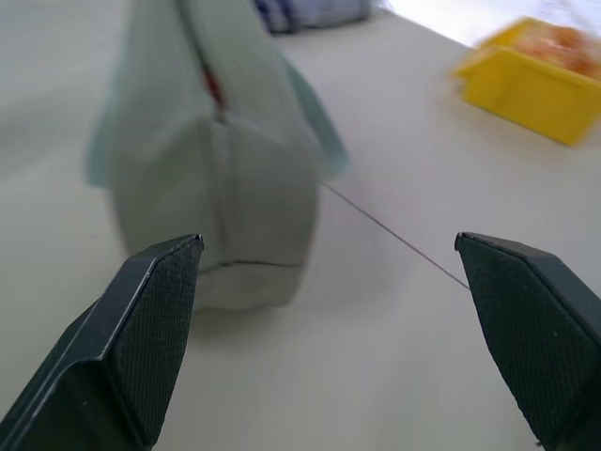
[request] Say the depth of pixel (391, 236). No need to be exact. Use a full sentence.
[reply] Pixel (391, 236) sits 308 mm from the camera.
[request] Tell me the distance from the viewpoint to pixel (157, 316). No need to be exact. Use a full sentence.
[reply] The z-distance from the camera to pixel (157, 316) is 71 mm.
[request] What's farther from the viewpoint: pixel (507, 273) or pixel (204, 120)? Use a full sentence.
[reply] In terms of distance to the camera, between pixel (507, 273) and pixel (204, 120) the larger belongs to pixel (204, 120).
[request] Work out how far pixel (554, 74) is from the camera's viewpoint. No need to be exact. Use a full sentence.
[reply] Relative to the camera, pixel (554, 74) sits at a depth of 413 mm.
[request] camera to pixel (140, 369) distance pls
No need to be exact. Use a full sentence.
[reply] The z-distance from the camera to pixel (140, 369) is 64 mm.
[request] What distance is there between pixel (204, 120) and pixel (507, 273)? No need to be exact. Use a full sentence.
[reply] As the crow flies, pixel (204, 120) to pixel (507, 273) is 116 mm.
